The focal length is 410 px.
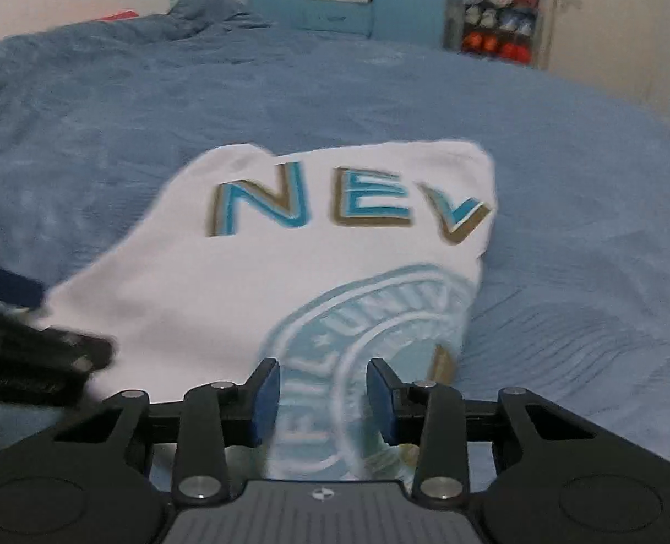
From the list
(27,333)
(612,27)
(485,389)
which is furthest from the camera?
(612,27)

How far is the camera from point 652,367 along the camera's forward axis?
191 millimetres

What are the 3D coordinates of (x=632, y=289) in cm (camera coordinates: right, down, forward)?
(22.8, 1.2, 26.2)

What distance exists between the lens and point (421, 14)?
6.146 feet

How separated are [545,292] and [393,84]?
69.3 cm

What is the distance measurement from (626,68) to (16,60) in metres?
2.911

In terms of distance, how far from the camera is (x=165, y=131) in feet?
1.868

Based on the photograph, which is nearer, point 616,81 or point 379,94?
point 379,94

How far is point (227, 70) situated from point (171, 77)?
0.434 feet

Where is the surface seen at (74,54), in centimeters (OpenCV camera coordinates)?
(-69.0, -58.6, 84.9)

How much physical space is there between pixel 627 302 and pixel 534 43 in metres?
2.423

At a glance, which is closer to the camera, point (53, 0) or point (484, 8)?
point (53, 0)

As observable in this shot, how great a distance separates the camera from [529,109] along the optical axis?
750mm

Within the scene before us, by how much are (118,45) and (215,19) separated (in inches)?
15.18

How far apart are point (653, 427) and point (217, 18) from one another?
154.3 centimetres

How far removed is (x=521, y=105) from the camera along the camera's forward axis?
30.25 inches

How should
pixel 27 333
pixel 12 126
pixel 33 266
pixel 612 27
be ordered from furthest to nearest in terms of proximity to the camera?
pixel 612 27
pixel 12 126
pixel 33 266
pixel 27 333

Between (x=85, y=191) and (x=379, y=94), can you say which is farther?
(x=379, y=94)

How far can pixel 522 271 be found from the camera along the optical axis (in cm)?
27.9

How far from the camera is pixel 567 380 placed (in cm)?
19.0

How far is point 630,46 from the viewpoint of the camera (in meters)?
1.798

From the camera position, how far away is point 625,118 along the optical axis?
2.683 ft

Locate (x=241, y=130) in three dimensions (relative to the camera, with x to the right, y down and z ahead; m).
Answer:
(-0.134, -0.205, 0.576)
